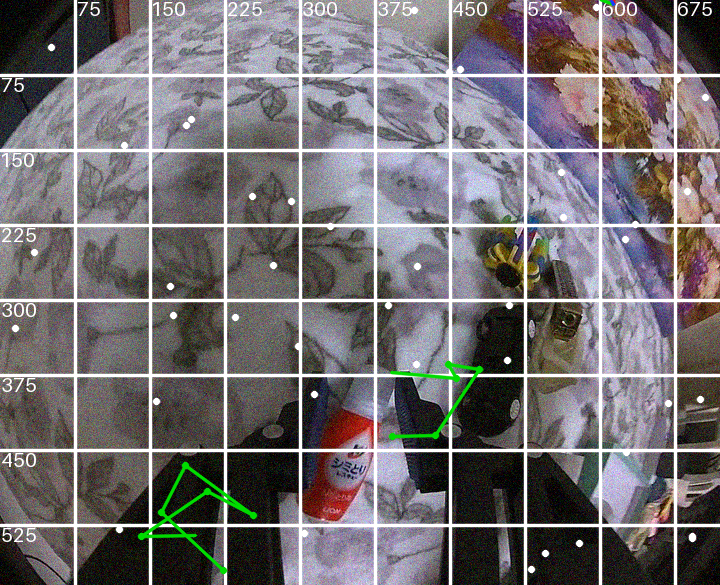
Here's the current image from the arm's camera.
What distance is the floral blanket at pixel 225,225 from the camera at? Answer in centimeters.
~13 cm
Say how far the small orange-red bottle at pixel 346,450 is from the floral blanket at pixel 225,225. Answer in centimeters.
~12 cm
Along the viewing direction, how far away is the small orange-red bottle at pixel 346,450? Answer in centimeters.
~10 cm
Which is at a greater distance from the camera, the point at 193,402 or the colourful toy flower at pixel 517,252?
the colourful toy flower at pixel 517,252
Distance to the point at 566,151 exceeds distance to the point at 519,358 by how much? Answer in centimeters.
~11 cm
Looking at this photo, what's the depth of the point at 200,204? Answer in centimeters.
~13 cm
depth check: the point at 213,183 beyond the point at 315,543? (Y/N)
Y
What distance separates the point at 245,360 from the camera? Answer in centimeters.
~12 cm
